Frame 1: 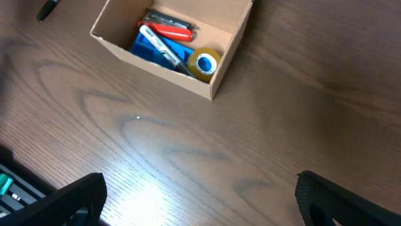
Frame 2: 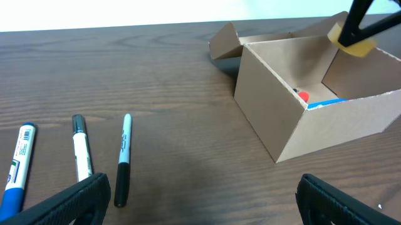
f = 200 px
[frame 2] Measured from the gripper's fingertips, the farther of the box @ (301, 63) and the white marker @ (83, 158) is the box.
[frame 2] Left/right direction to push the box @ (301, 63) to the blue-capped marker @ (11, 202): left.
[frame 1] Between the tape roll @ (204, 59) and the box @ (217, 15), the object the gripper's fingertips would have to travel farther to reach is the box.
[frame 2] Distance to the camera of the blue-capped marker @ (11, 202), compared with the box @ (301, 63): closer.
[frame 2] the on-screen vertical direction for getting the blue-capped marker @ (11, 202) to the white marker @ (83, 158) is up
